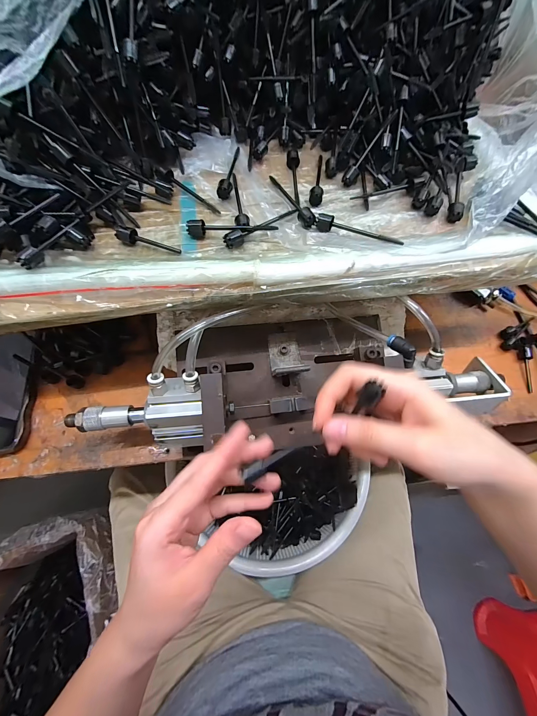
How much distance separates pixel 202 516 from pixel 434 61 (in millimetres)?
501

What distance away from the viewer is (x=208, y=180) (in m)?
0.311

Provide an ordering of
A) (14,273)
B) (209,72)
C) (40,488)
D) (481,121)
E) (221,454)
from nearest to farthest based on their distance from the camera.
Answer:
(221,454)
(14,273)
(209,72)
(481,121)
(40,488)

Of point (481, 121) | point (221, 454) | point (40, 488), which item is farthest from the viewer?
point (40, 488)

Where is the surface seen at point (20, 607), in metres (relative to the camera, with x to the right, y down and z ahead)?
(-0.561, 0.564, 0.630)

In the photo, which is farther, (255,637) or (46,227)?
(255,637)

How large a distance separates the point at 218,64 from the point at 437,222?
0.289m

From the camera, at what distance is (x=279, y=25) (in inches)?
12.17

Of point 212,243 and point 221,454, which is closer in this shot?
point 221,454

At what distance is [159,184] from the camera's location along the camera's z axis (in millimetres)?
286

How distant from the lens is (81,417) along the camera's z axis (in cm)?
27.1

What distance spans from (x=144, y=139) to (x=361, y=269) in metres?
0.274

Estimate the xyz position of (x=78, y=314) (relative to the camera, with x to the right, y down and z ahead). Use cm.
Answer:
(-16.6, -3.8, 24.3)

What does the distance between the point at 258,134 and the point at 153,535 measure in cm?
41.4

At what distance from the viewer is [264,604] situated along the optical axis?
392mm

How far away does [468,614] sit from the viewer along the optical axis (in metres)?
0.870

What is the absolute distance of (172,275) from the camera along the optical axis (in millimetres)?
239

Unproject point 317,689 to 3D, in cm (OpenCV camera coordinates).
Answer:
(4.7, 31.3, 26.4)

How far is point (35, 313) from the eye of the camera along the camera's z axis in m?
0.239

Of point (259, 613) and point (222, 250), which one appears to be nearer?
point (222, 250)

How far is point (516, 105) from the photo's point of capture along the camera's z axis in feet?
1.197

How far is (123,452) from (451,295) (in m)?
0.512

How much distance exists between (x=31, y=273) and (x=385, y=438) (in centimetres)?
30.3
